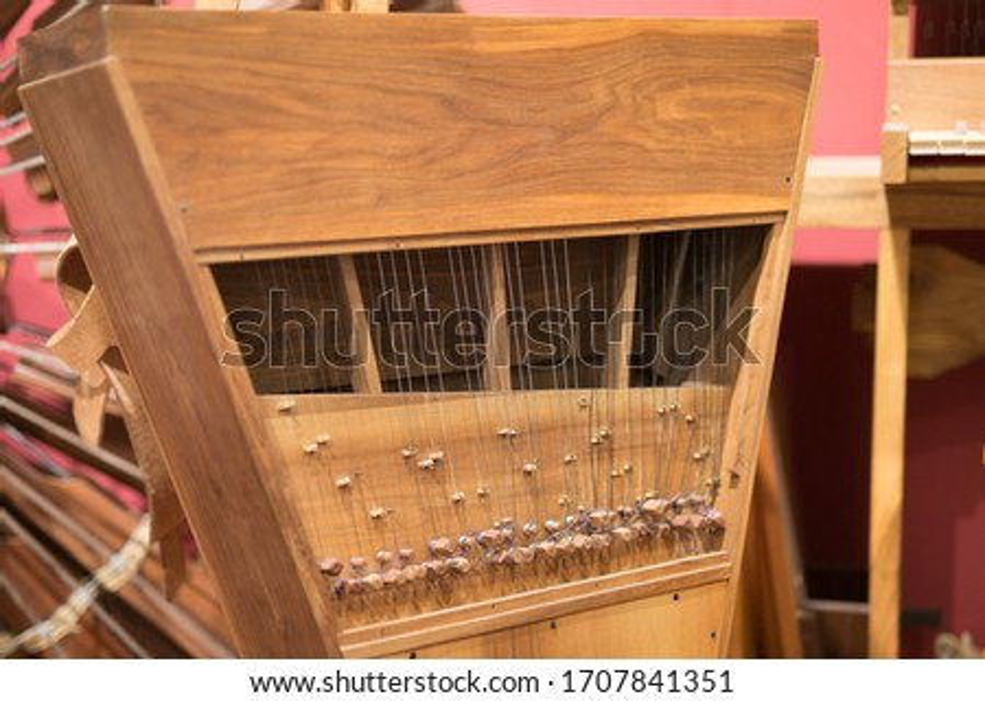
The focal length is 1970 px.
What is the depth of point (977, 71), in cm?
199.5
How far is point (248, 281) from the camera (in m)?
1.628
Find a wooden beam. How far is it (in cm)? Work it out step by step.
Pixel: (887, 445)
Endpoints: (883, 655), (896, 231)
Size in the image = √((896 − 883)² + (655 − 231)²) = 424 px
Physical size ≈ 46.6 cm
Depth = focal length × physical size / size in the image = 1970 × 46.6 / 424 = 216.5 cm
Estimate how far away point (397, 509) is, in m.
1.683
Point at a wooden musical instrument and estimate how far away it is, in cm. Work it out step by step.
Pixel: (443, 312)
Endpoints: (22, 95), (751, 469)
Size in the image = √((751 − 22)² + (469 − 95)²) = 819 px
Physical size ≈ 70.0 cm
Depth = focal length × physical size / size in the image = 1970 × 70.0 / 819 = 168.4 cm
